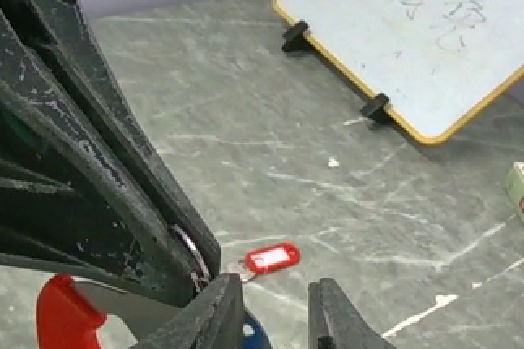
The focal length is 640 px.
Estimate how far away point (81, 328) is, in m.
0.189
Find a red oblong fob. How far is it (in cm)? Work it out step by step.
Pixel: (271, 258)
Opposite edges: (244, 265), (300, 251)
Apparent size = √((300 - 244)² + (265 - 251)²) = 58 px
Real size ≈ 4.8 cm
Distance from the camera = focal length × real size / apparent size = 640 × 4.8 / 58 = 53.0 cm
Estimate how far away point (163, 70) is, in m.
0.688
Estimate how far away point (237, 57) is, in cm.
72.9
